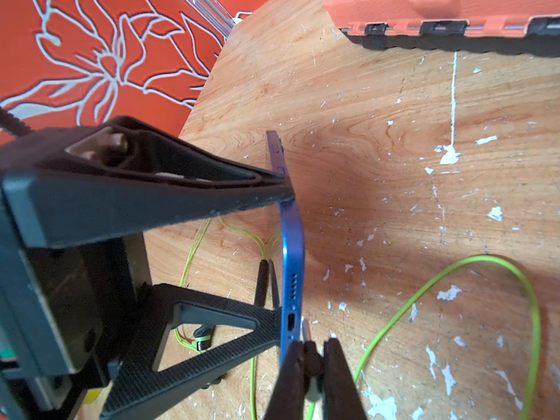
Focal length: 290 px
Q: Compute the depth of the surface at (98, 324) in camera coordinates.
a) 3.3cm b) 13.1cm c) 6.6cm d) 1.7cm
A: b
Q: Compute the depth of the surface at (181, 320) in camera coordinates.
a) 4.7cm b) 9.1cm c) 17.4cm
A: c
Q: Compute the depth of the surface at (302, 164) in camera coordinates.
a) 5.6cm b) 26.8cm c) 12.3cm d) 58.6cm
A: b
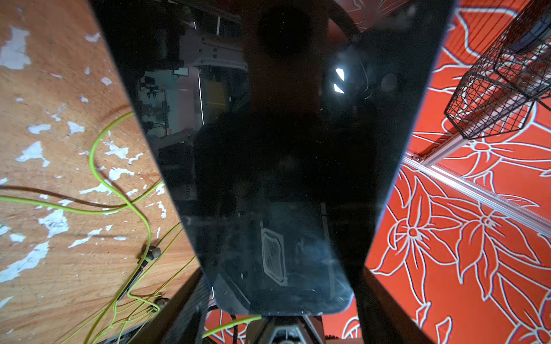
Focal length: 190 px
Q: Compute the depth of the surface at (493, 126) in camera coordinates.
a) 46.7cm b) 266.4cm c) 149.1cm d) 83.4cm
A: a
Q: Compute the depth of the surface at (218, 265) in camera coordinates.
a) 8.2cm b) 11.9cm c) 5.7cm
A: a
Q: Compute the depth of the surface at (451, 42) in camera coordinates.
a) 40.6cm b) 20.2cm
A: a
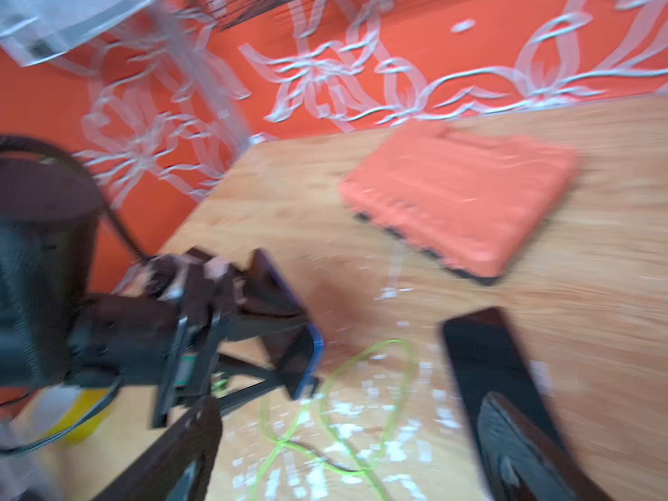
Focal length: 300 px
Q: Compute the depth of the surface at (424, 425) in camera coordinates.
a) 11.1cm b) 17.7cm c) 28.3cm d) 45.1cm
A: c
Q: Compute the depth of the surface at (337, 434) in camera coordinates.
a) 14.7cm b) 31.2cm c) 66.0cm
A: b
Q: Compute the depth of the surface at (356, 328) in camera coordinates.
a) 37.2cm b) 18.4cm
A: a
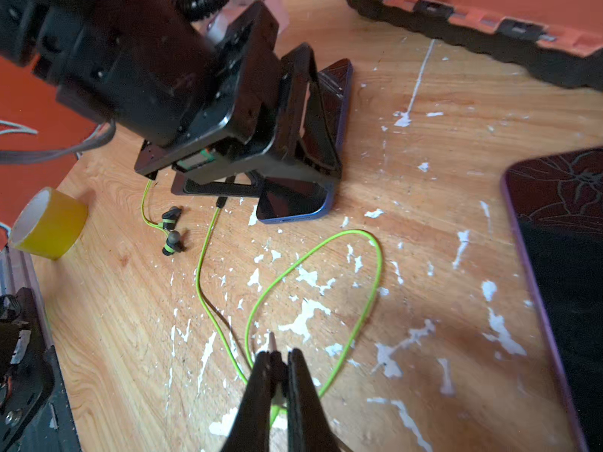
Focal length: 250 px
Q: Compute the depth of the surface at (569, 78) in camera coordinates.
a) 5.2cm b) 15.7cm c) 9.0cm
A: b
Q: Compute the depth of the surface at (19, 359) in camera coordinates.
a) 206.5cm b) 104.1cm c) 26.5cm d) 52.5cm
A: c
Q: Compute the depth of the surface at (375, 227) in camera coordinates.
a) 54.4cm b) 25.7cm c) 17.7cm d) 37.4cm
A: c
